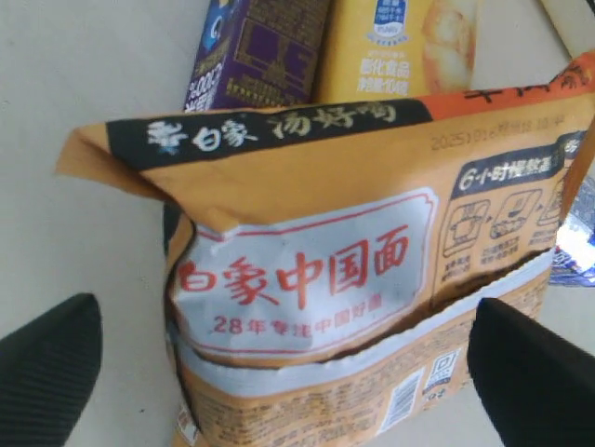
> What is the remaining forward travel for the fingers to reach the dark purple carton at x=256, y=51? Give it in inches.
2 inches
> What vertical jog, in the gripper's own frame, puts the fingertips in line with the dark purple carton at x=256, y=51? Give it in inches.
up: 3 inches
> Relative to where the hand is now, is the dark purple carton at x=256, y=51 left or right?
left
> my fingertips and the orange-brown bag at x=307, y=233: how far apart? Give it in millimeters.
34 millimeters
